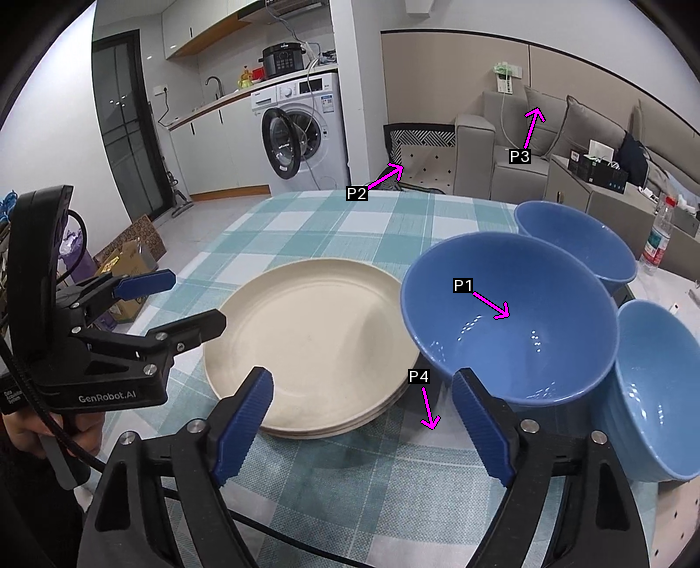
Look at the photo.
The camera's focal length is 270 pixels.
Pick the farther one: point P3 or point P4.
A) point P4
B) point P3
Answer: B)
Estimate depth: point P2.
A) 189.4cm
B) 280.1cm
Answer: A)
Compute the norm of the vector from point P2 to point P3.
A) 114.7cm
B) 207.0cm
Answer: A)
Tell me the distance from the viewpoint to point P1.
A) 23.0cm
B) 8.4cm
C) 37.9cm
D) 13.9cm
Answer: A)
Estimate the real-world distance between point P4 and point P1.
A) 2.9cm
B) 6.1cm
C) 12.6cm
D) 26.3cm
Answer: C)
